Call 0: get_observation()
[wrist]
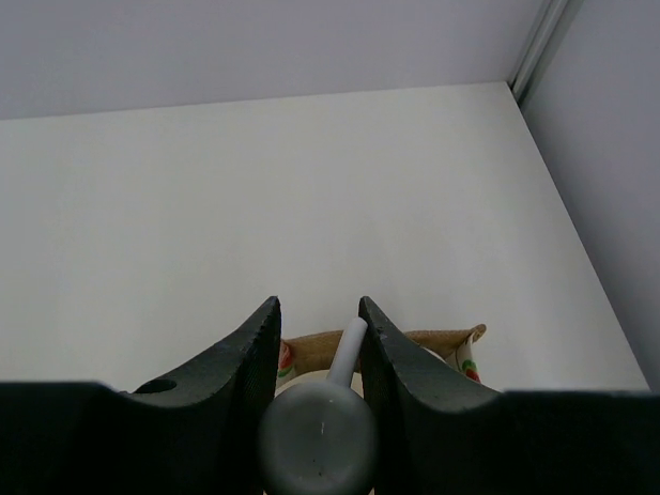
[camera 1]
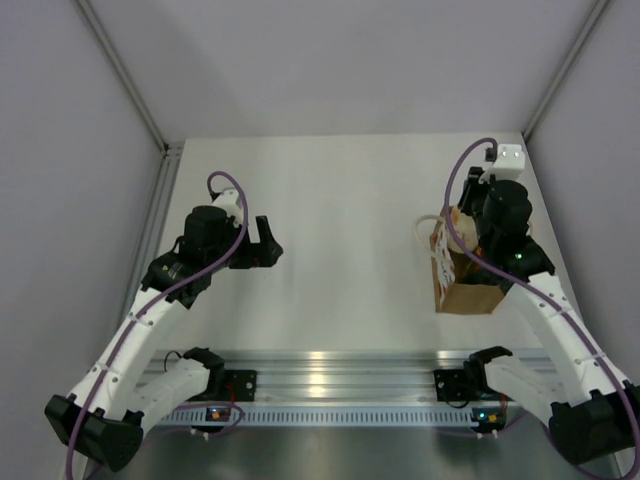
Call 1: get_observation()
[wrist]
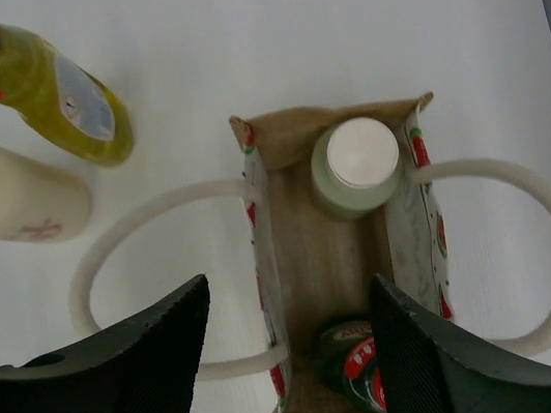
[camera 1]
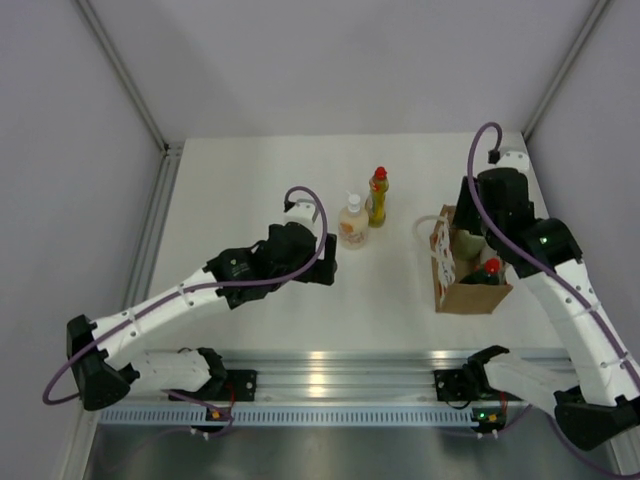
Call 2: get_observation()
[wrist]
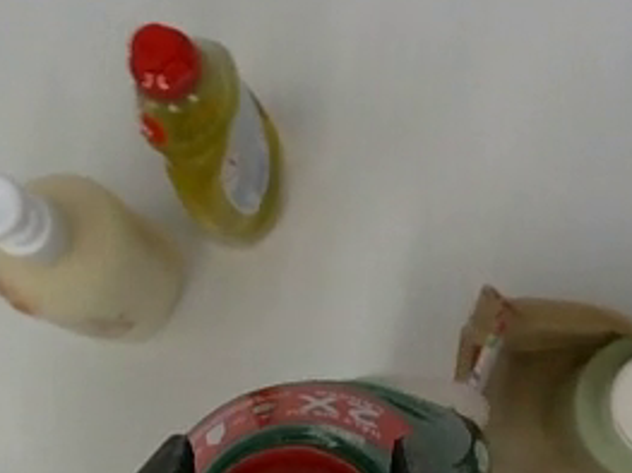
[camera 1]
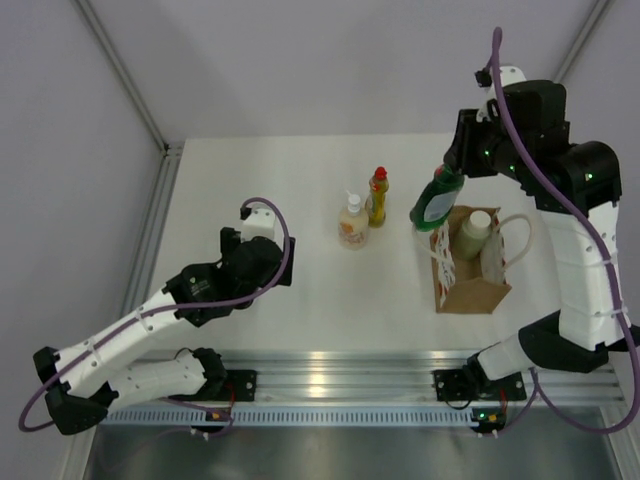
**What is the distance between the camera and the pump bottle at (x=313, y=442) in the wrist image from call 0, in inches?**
Its depth is about 3.5 in.

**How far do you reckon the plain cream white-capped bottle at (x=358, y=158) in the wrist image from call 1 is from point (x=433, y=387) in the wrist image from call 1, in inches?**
Roughly 8.1 in in a straight line.

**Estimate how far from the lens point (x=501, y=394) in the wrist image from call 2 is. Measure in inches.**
Roughly 21.5 in from the viewpoint.

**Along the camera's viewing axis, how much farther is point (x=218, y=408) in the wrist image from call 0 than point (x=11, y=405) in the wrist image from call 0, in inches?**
Something like 1.4 in.

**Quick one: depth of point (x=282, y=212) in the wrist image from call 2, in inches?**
Close to 23.2 in.

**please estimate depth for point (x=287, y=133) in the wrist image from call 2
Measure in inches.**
Approximately 23.6 in.

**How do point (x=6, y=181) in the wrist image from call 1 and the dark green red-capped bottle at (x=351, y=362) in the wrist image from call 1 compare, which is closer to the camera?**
The nearer one is the dark green red-capped bottle at (x=351, y=362) in the wrist image from call 1.

